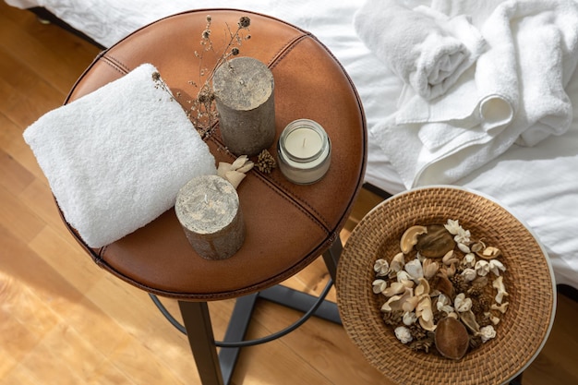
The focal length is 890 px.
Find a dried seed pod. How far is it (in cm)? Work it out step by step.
Position in the image: (451, 338)
Edges: (446, 317), (457, 359)
Size in the image = sqrt((457 - 446)^2 + (359 - 317)^2) = 43 px
True size ≈ 5.7 cm
Distance = focal length * true size / size in the image = 890 * 5.7 / 43 = 118.0 cm
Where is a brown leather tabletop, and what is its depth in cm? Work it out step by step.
Position in the image: (260, 195)
Edges: (224, 297), (260, 15)
Size in the image = sqrt((260 - 224)^2 + (297 - 15)^2) = 284 px
True size ≈ 35.5 cm
Distance = focal length * true size / size in the image = 890 * 35.5 / 284 = 111.2 cm
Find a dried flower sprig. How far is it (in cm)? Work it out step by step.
Position in the image: (206, 76)
Edges: (195, 126), (243, 16)
Size in the image = sqrt((243 - 195)^2 + (126 - 16)^2) = 120 px
True size ≈ 15.4 cm
Distance = focal length * true size / size in the image = 890 * 15.4 / 120 = 114.2 cm
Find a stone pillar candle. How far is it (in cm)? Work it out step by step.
Position in the image: (245, 105)
Edges: (240, 57), (250, 155)
Size in the image = sqrt((250 - 240)^2 + (155 - 57)^2) = 99 px
True size ≈ 11.5 cm
Distance = focal length * true size / size in the image = 890 * 11.5 / 99 = 103.4 cm
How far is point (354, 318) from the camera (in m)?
1.183
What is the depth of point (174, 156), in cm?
108.0
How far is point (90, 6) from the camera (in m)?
1.551
